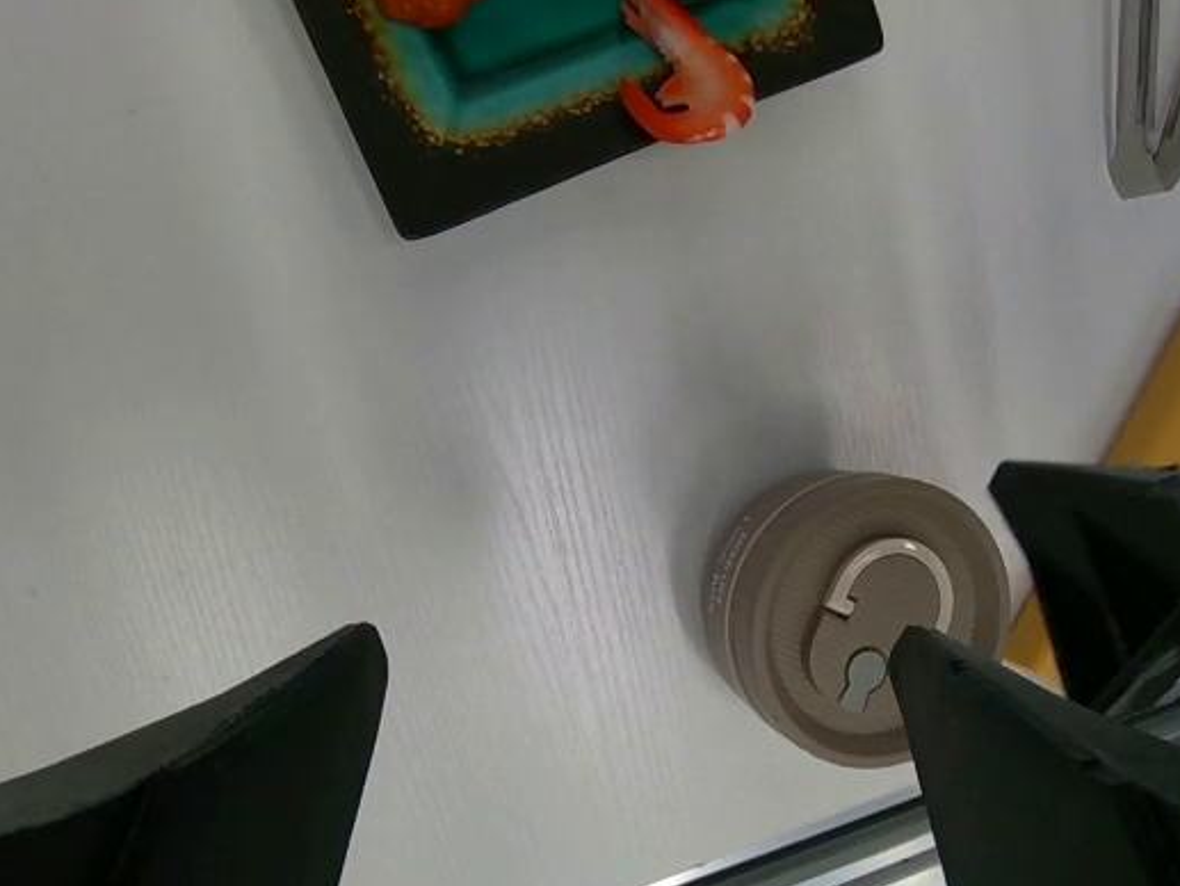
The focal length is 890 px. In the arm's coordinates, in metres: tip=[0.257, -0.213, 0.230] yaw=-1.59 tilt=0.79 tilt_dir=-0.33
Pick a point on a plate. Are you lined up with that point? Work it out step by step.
Plate: at (482, 113)
Going straight down, the gripper lands at: (486, 519)
Gap right in the image ~ -0.002 m
Gap up in the image ~ 0.150 m
Image right, in the arm's axes = (cos(yaw), sin(yaw)) = (cos(-1.59), sin(-1.59)) = (-0.019, -1.000)
Image up, in the arm's axes = (-sin(yaw), cos(yaw)) = (1.000, -0.019)
Move = gap right * image right + gap up * image up = -0.002 * (-0.019, -1.000) + 0.150 * (1.000, -0.019) = (0.150, -0.001) m
New position = tip + move = (0.257, -0.213) + (0.150, -0.001) = (0.407, -0.214) m
Length of the move = sqrt(0.150**2 + (-0.001)**2) = 0.150 m
Lined up (within 0.02 m)? 0.150 >= 0.02, so no
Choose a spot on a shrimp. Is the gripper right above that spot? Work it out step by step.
Shrimp: at (710, 90)
Going straight down, the gripper lands at: (486, 519)
Gap right in the image ~ 0.078 m
Gap up in the image ~ 0.161 m
Image right, in the arm's axes = (cos(yaw), sin(yaw)) = (cos(-1.59), sin(-1.59)) = (-0.019, -1.000)
Image up, in the arm's axes = (-sin(yaw), cos(yaw)) = (1.000, -0.019)
Move = gap right * image right + gap up * image up = 0.078 * (-0.019, -1.000) + 0.161 * (1.000, -0.019) = (0.160, -0.081) m
New position = tip + move = (0.257, -0.213) + (0.160, -0.081) = (0.417, -0.294) m
Length of the move = sqrt(0.160**2 + (-0.081)**2) = 0.179 m
Lined up (within 0.02 m)? 0.179 >= 0.02, so no
